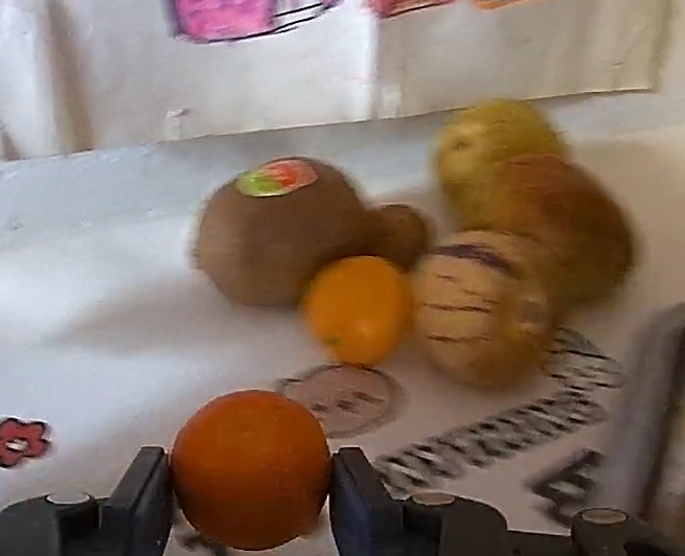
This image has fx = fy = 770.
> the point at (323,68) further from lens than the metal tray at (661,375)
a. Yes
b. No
a.
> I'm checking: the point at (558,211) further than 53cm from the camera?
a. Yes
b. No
b.
